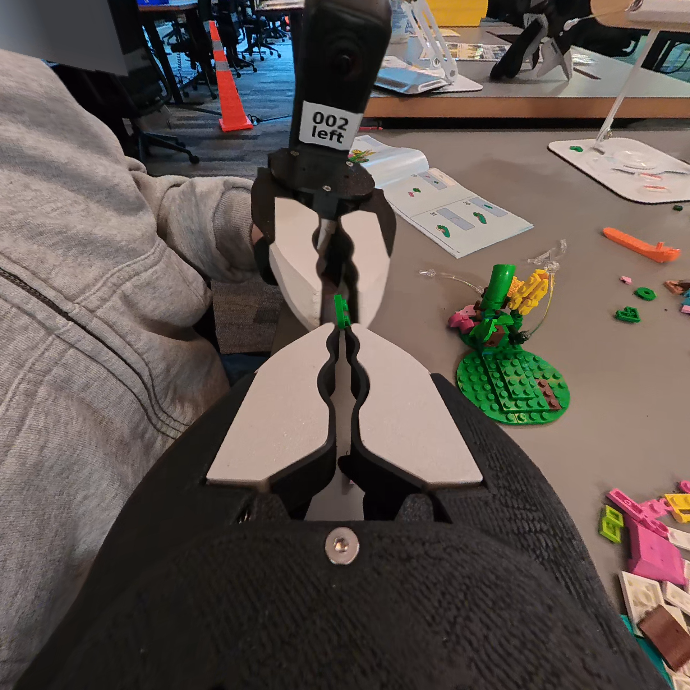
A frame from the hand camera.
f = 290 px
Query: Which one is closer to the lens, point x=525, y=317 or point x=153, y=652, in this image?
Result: Looks like point x=153, y=652.
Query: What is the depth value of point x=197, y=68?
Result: Approximately 3.82 m.
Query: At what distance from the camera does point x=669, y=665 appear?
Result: Estimated at 0.12 m.
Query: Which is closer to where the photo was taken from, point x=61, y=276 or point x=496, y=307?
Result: Point x=61, y=276 is the nearer one.
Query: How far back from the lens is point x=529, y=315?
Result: I'd say 0.27 m.
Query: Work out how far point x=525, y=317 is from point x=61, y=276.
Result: My estimate is 0.33 m.
